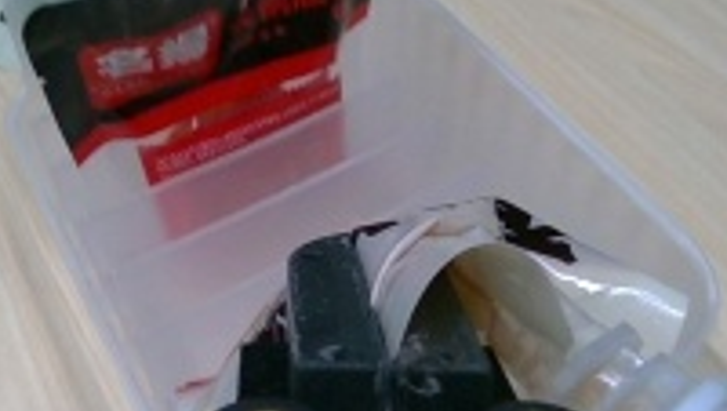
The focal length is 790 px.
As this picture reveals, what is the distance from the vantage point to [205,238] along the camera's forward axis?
276 millimetres

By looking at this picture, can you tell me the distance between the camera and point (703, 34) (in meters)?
0.405

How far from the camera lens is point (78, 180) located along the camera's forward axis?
26.4cm

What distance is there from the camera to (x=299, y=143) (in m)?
0.284

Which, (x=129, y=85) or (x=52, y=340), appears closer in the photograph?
(x=129, y=85)

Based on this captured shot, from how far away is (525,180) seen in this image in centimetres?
26.0

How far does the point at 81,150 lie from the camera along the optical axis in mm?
237

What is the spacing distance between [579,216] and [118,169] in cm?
14.6

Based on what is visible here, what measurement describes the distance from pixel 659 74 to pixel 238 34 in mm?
229

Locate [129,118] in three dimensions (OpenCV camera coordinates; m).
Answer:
(-0.073, -0.027, 0.241)

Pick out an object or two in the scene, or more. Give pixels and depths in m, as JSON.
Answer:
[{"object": "red-and-black packet", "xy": [212, 52], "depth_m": 0.239}]

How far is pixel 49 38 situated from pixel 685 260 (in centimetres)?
17.2

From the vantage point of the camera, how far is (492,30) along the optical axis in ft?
1.335

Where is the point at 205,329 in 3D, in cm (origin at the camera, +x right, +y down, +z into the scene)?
(-5.7, 4.5, 28.0)

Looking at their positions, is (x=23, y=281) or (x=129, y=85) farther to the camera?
(x=23, y=281)

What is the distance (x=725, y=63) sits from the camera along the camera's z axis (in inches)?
15.47

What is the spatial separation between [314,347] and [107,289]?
0.674 ft

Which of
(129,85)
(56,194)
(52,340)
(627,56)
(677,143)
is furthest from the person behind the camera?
(627,56)
